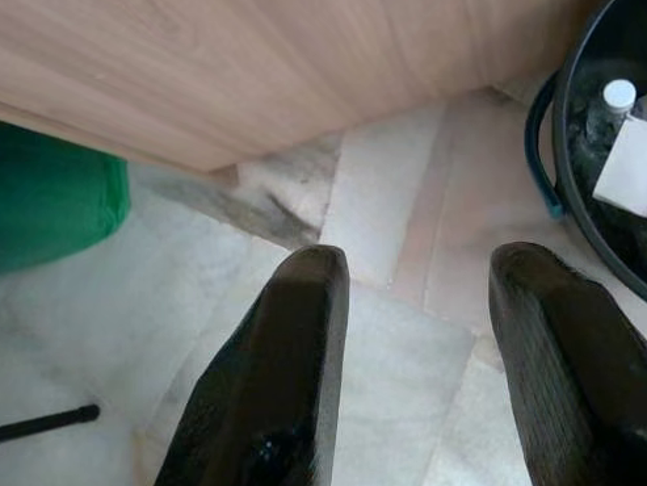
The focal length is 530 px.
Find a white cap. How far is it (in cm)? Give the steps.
Pixel: (620, 92)
Edge pixels: (619, 79), (619, 113)
Size in the image = 113 − 79 = 34 px
True size ≈ 3.2 cm
Depth = focal length × true size / size in the image = 530 × 3.2 / 34 = 49.9 cm
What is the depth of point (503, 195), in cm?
65.2
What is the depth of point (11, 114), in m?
0.39
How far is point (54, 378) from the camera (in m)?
0.82
